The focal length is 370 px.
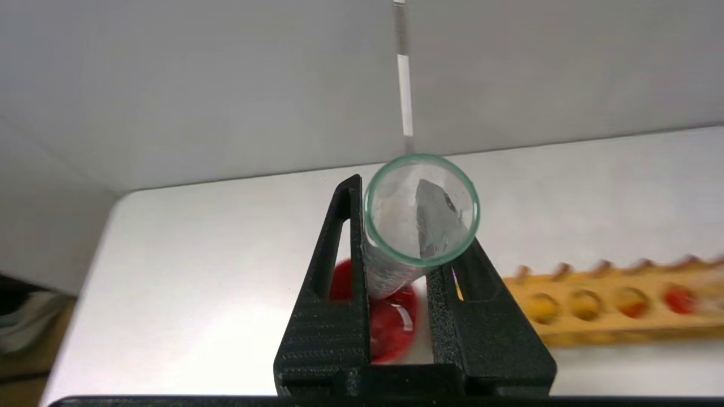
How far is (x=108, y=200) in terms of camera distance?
0.520 m

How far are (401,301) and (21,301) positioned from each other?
1532mm

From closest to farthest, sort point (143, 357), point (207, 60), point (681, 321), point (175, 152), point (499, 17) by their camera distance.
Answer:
point (681, 321), point (499, 17), point (207, 60), point (143, 357), point (175, 152)

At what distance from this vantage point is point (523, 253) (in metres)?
0.364

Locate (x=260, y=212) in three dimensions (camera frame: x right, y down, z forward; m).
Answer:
(-0.119, 0.014, 0.445)

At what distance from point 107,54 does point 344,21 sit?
20.7 centimetres

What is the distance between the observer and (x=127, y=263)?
441 mm

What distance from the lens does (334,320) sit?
79 mm

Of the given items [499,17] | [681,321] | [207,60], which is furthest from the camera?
[207,60]

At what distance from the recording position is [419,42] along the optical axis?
1.006 feet

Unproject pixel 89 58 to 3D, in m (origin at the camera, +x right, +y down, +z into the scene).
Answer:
(-0.234, -0.124, 0.315)

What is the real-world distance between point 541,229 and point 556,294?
0.134 meters

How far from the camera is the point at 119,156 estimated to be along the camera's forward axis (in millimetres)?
436

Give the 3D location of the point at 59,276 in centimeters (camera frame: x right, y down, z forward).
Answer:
(-65.4, 16.5, 79.1)

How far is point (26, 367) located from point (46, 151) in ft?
4.355

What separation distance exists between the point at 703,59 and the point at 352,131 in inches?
13.00

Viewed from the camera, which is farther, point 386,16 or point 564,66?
point 564,66

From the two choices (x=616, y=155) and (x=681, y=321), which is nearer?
(x=681, y=321)

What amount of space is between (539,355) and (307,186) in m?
0.397

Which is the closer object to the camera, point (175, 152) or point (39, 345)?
point (175, 152)

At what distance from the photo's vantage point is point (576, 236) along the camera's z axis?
0.364m

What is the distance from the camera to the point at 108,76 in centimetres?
33.2

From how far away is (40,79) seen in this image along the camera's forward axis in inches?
13.17
